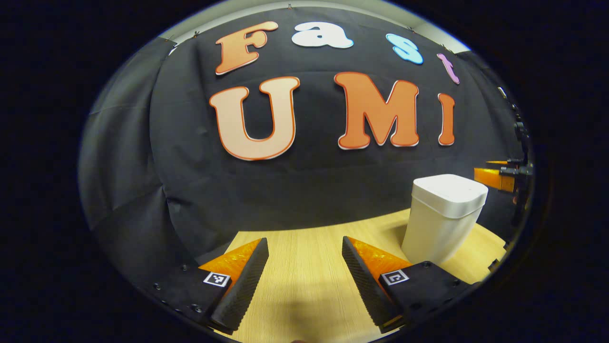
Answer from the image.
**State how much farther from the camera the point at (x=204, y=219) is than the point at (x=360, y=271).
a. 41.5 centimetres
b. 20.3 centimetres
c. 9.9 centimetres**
a

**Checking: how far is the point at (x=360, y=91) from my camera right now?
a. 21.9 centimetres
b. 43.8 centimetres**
b

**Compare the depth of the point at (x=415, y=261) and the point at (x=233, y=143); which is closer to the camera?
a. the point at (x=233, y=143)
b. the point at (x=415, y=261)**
b

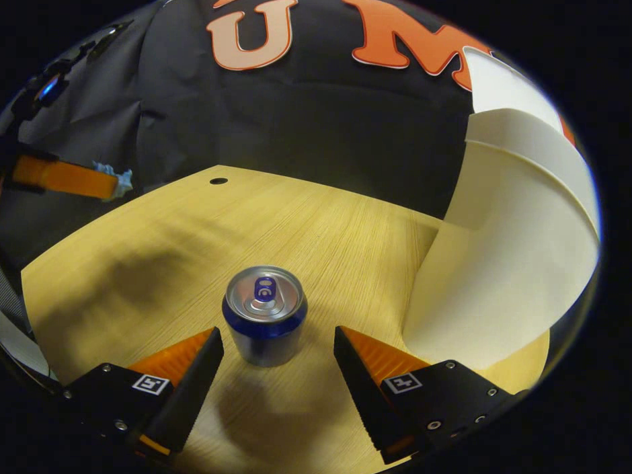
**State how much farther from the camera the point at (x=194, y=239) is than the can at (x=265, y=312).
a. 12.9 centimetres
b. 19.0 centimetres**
b

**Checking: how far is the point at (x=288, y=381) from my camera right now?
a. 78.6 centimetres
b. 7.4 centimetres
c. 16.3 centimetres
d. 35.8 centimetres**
c

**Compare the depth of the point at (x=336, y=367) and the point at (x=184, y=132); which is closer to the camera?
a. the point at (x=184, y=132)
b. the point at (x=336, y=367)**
b

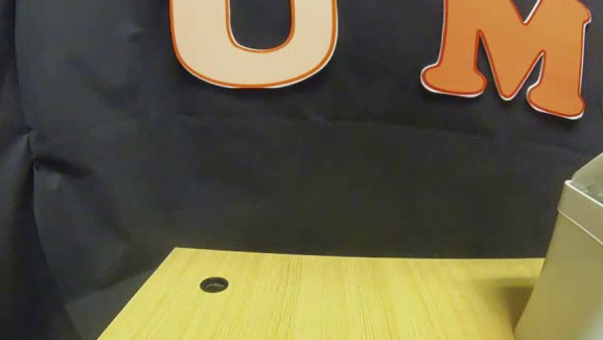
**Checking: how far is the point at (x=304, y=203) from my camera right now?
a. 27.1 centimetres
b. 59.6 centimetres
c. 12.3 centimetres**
b

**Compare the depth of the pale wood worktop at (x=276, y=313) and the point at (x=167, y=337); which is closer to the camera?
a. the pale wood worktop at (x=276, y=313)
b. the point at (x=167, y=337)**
b

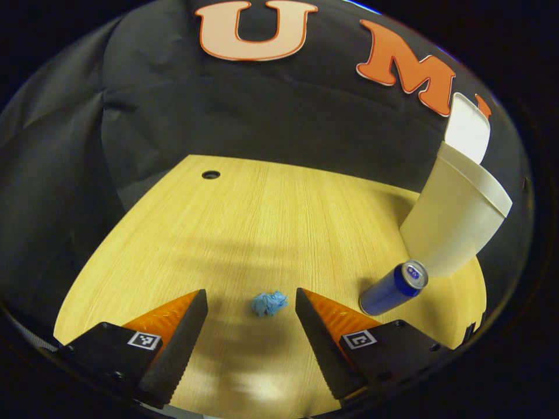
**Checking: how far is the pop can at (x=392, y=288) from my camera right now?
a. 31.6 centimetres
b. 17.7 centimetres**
b

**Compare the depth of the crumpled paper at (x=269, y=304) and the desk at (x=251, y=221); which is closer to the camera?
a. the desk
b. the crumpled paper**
b

